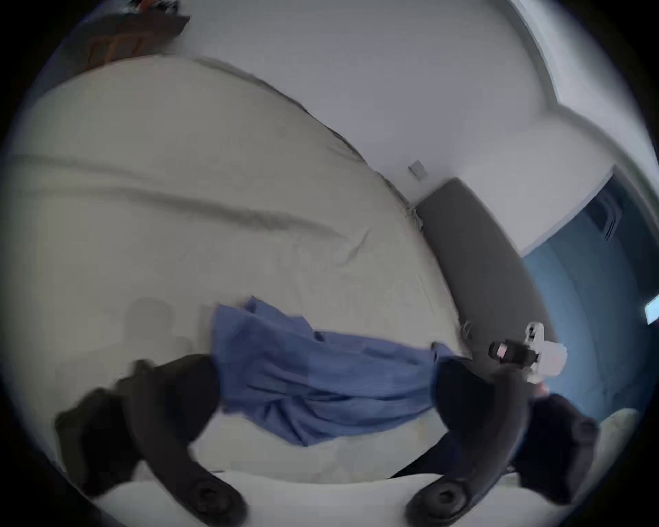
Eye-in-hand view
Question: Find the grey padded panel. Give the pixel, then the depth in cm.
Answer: (x=477, y=260), 93.1 centimetres

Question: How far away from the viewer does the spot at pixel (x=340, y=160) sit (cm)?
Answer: about 73.3 centimetres

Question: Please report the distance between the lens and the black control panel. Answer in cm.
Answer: I can't tell, because I don't see any black control panel.

